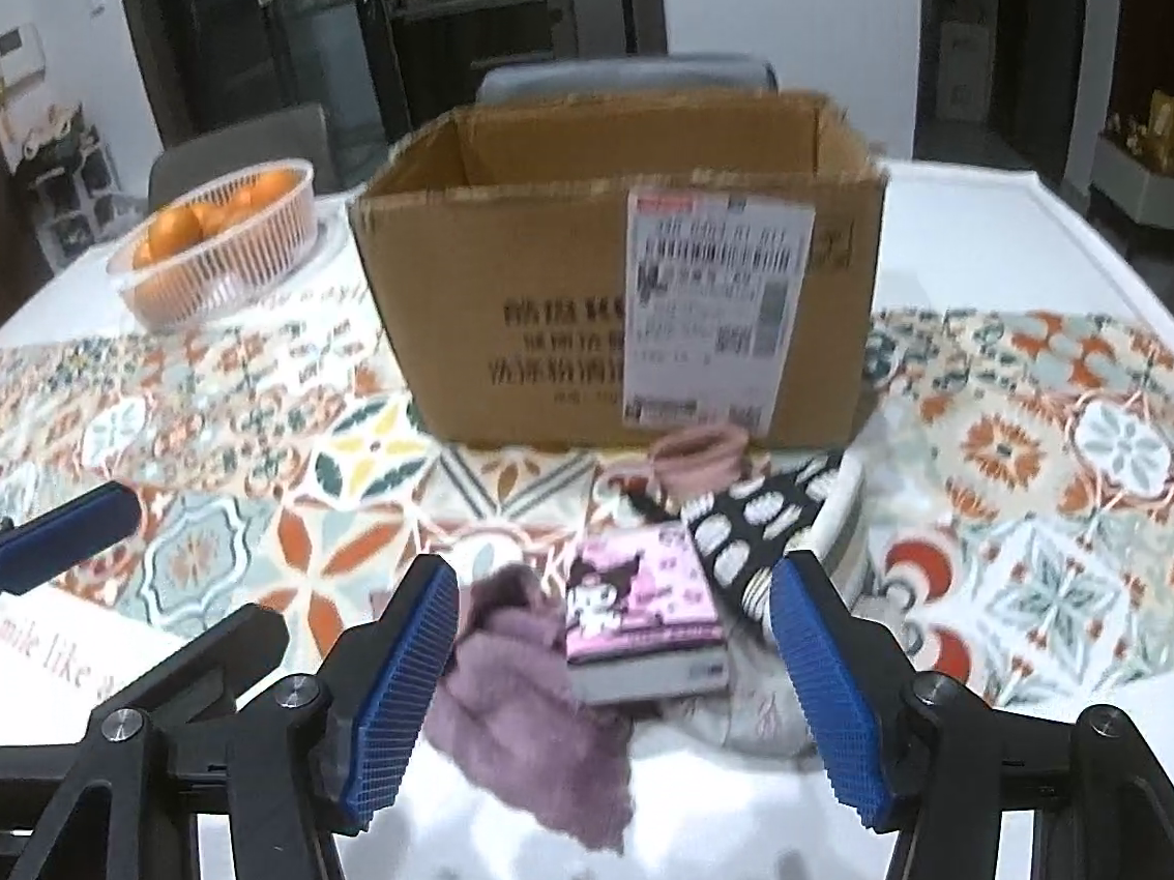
| required jaw opening for the pink pack @ 644,609 | 5.1cm |
| further back: the cardboard box @ 613,294 or the purple cloth @ 529,729 | The cardboard box |
